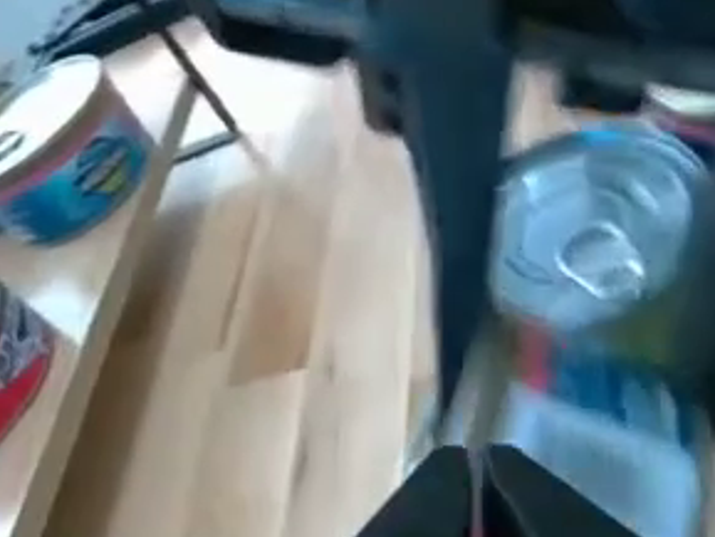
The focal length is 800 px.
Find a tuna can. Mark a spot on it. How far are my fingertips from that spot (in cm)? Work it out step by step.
Where the fingertips would meet: pixel (482, 487), depth ≈ 11.0 cm
Tuna can: pixel (48, 167), depth ≈ 33.5 cm
Forward = object depth − fingertip depth = 33.5 − 11.0 = 22.5 cm
Right of the fingertips ≈ -16.1 cm
Down from the fingertips ≈ -9.5 cm
Distance = √(forward² + right² + down²) = √(22.5² + (-16.1)² + (-9.5)²) = 29.3 cm
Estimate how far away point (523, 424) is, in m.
0.124
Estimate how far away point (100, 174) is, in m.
0.348
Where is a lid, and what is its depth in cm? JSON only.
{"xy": [43, 105], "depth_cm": 35.6}
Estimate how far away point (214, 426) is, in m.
0.313
